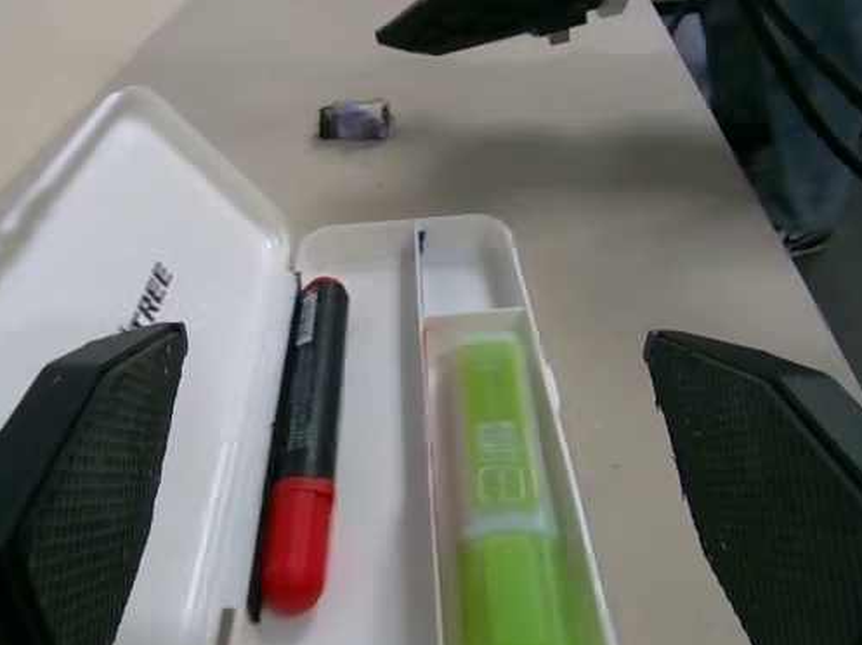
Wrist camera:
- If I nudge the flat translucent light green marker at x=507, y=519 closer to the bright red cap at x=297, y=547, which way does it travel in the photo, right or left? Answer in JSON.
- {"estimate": "left"}
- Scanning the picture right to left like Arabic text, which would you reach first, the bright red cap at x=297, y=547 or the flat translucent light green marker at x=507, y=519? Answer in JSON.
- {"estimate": "the flat translucent light green marker"}
